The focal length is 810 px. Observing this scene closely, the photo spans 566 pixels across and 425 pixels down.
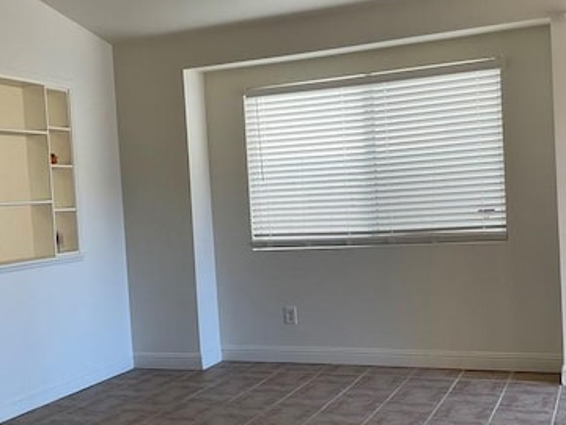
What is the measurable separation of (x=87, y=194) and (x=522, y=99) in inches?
112

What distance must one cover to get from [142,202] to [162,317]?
833 mm

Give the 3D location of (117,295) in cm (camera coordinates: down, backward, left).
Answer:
(58, -567, 117)

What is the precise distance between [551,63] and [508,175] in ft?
2.30

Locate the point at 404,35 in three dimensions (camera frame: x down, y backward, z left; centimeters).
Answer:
(-108, -507, -74)

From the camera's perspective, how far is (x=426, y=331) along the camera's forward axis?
5386 millimetres

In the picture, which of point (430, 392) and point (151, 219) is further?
point (151, 219)

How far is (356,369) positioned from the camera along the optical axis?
5.44 meters

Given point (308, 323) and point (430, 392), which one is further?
point (308, 323)

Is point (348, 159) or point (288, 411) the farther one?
point (348, 159)

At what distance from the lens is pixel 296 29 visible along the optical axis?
533cm

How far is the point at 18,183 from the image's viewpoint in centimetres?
621

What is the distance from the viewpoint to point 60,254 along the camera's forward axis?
5.12m

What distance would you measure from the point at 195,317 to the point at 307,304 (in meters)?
0.78

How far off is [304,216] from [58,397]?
6.71 feet

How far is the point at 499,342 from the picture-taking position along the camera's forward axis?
17.2 ft

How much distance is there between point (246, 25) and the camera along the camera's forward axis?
540cm

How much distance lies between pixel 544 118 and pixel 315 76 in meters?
1.49

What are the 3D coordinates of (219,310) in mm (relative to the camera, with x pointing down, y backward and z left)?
(722, -5928, 468)

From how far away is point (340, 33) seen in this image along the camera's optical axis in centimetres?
522

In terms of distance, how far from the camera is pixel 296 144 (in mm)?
5671
